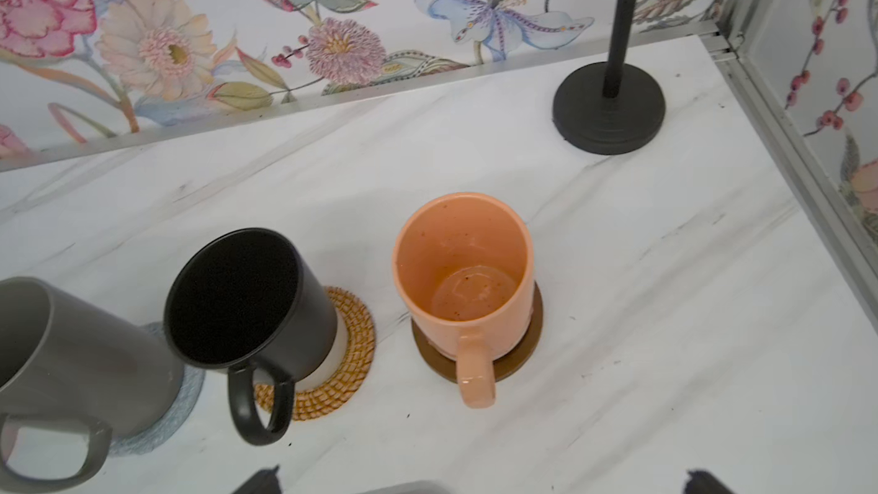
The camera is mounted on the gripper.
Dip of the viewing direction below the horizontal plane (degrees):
56
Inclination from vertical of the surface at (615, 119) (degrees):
86
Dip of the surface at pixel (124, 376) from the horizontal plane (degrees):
85
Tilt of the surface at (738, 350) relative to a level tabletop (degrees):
0
